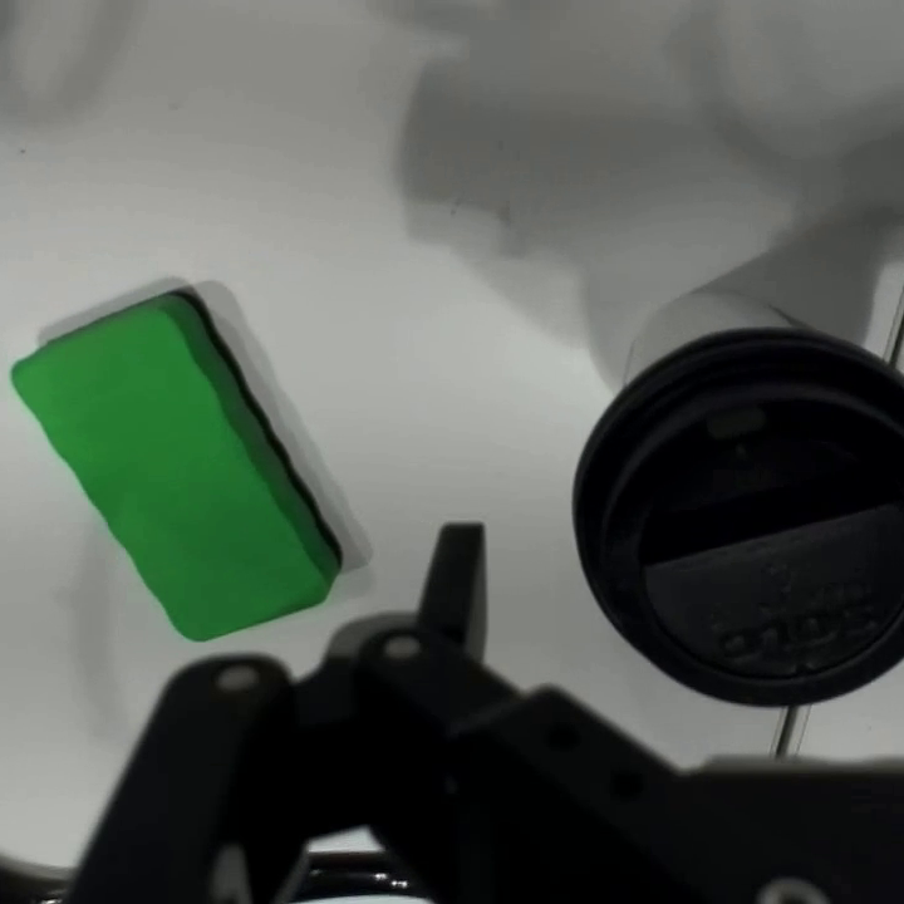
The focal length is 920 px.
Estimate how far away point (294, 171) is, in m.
0.256
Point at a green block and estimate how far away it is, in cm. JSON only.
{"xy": [178, 470], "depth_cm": 27.3}
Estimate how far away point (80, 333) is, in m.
0.259
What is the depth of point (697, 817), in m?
0.079
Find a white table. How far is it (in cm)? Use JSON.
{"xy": [448, 414], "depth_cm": 28.5}
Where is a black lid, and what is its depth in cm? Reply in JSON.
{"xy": [769, 591], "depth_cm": 17.9}
